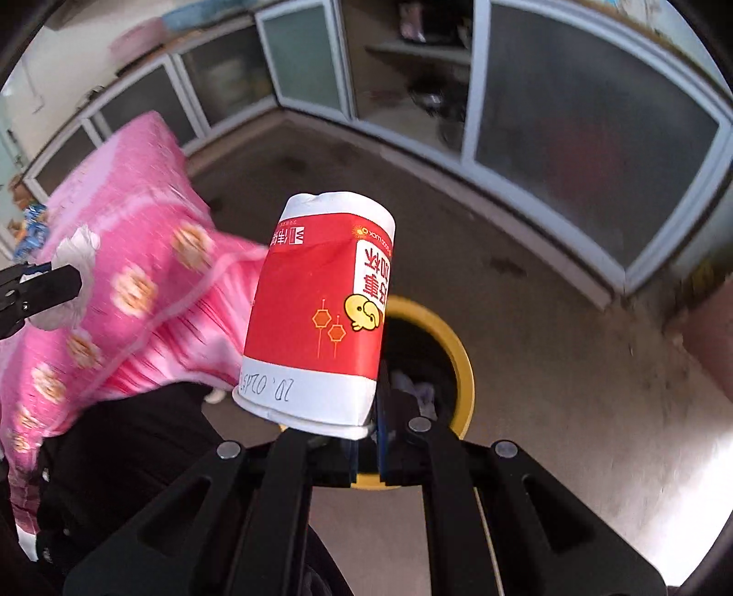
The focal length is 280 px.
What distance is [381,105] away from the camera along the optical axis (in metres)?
0.99

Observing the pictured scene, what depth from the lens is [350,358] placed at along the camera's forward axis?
9.2 centimetres

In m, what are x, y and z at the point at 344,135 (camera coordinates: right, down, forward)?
(-0.095, -0.721, 1.102)

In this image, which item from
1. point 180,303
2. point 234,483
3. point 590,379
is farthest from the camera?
point 590,379

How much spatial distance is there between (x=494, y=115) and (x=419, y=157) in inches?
13.29

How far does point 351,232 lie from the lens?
109mm

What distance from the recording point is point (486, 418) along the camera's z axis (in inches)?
21.85

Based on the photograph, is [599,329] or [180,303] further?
[599,329]

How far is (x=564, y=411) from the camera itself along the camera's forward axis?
525 mm

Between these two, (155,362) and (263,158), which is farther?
(263,158)

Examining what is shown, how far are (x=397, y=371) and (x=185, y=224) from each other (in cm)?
42.9

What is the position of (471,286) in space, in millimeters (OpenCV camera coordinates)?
(283, -30, 724)

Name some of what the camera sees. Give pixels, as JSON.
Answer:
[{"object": "bin", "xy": [417, 390]}]

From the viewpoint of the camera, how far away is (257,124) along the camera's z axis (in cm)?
127.2

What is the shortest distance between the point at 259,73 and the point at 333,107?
1.936 ft

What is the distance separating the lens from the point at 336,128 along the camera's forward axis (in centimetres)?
110.2

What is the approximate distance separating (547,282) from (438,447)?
0.82m

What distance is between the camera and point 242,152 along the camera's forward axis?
1.24 meters
